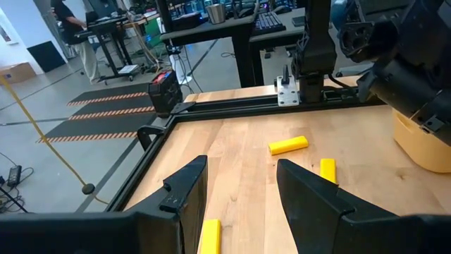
From the hand's current position, the small yellow wooden block @ (x=328, y=162) is to the right.
Only counting the approach direction, the small yellow wooden block @ (x=328, y=162) is forward of the fingertip plane by 248 millimetres.
